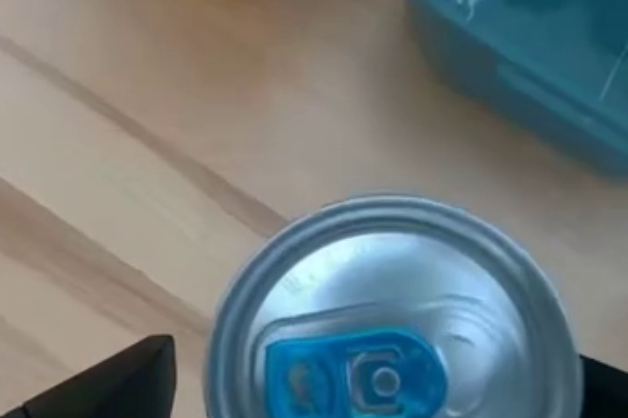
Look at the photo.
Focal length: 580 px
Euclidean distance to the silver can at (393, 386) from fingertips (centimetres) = 3
